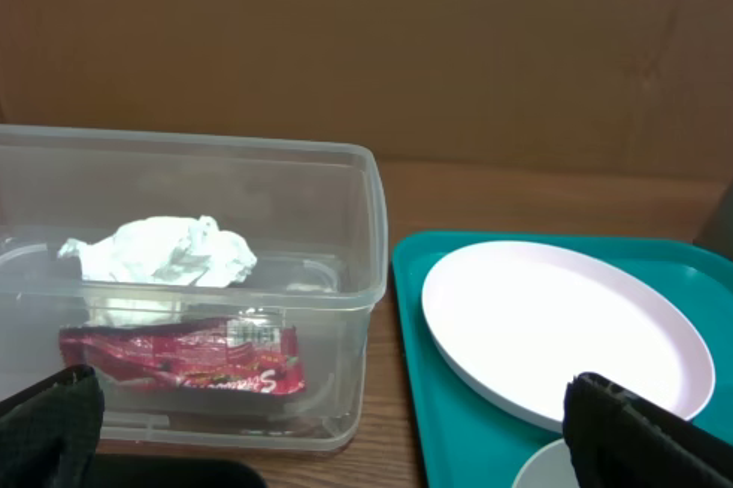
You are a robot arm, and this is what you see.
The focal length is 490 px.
Given a maximum fingertip travel of 9 centimetres, is the teal tray near (478, 443) out of reach of the gripper? Yes or no?
yes
so is the plate near (541, 315) within 20 centimetres of the fingertips in a straight line or what? Yes or no?
no
